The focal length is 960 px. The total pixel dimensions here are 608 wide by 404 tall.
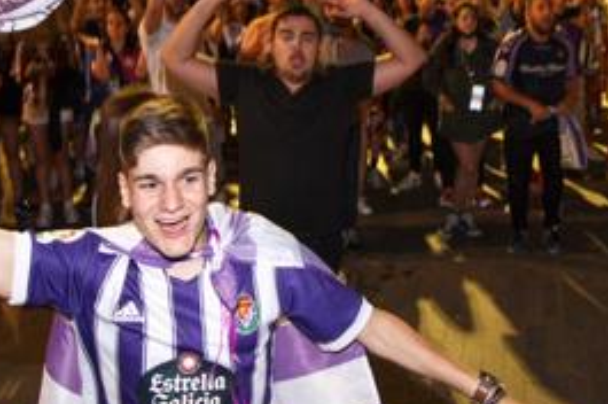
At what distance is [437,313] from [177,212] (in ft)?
15.4

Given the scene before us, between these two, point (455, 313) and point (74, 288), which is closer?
point (74, 288)

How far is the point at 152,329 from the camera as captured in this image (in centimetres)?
223

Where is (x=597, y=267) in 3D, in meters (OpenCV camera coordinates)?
(2.29, 0.50, 7.47)

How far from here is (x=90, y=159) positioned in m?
8.08

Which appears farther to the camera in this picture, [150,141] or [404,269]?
[404,269]

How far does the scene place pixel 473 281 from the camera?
23.7 feet

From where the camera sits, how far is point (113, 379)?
7.53 ft

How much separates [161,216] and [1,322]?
4747mm

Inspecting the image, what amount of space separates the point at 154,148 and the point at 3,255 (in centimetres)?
45

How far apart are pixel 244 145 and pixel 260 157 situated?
4.8 inches

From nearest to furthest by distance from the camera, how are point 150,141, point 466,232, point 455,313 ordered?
point 150,141 < point 455,313 < point 466,232

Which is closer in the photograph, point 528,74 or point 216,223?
point 216,223

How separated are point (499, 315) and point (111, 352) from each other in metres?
4.67

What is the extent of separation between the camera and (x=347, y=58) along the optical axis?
22.7ft

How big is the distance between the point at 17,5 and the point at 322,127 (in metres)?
2.31

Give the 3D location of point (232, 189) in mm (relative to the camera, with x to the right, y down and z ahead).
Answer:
(-731, -144, 10060)

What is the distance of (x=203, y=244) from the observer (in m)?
2.26

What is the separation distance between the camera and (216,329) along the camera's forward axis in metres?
2.24

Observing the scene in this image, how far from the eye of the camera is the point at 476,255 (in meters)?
7.80

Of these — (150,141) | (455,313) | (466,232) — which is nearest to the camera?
(150,141)

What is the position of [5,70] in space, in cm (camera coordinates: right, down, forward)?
(-253, -113, 825)

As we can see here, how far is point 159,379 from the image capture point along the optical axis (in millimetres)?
2243
